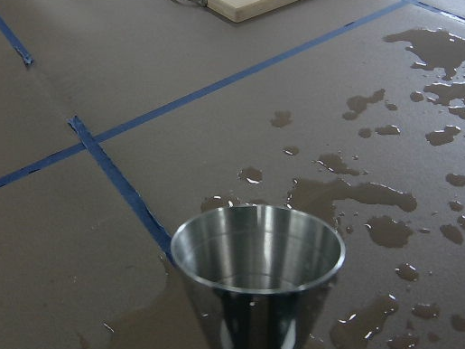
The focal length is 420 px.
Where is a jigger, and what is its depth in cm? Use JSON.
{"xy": [259, 266], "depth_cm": 18.1}
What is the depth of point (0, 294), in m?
0.24
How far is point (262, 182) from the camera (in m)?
0.29
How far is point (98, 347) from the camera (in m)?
0.22
